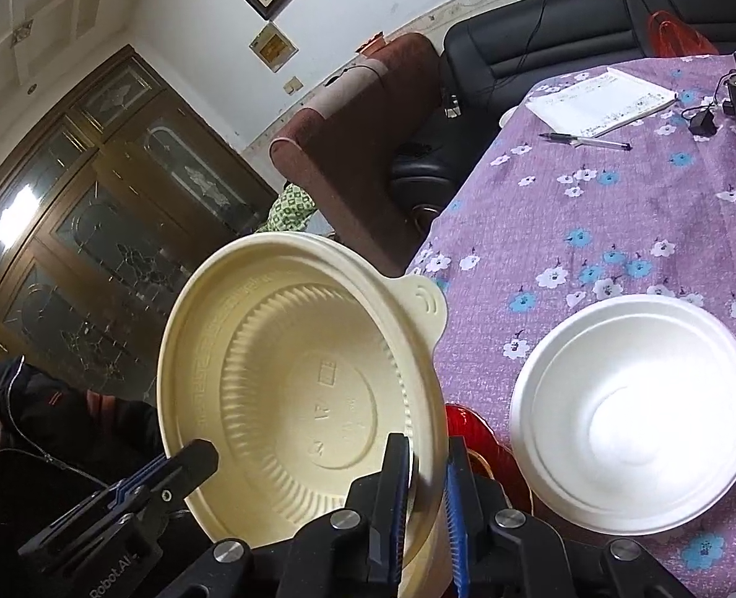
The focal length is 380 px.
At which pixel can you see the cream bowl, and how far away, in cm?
[301, 379], 17.8 cm

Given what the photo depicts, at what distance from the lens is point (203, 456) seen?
0.526 ft

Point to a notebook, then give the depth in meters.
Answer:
(598, 101), 0.419 meters

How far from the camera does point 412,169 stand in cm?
133.4

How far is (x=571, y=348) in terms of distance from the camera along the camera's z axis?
0.20 m

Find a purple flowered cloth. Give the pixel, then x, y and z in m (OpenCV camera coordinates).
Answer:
(691, 218), at (0.255, -0.076, 0.222)

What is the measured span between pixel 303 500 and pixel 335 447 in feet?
0.12

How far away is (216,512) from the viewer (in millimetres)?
157

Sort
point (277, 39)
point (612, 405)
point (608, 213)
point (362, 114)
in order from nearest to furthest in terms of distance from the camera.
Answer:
1. point (612, 405)
2. point (608, 213)
3. point (362, 114)
4. point (277, 39)

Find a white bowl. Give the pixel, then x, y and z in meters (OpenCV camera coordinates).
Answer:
(635,410), at (0.154, 0.062, 0.174)

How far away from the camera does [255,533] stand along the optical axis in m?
0.16

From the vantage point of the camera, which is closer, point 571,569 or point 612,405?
point 571,569

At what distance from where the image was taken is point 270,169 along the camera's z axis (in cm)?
321.0

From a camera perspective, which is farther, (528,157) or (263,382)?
(528,157)

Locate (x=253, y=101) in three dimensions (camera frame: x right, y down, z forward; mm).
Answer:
(-924, -1538, 2595)

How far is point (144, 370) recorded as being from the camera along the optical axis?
2.64m

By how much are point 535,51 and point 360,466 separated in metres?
1.55

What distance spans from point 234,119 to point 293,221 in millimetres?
1640

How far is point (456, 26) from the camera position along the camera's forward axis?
1.35m

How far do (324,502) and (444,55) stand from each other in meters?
1.76

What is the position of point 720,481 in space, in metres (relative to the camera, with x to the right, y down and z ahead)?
(0.144, 0.071, 0.092)

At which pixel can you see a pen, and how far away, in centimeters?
[585, 141], 37.4 centimeters
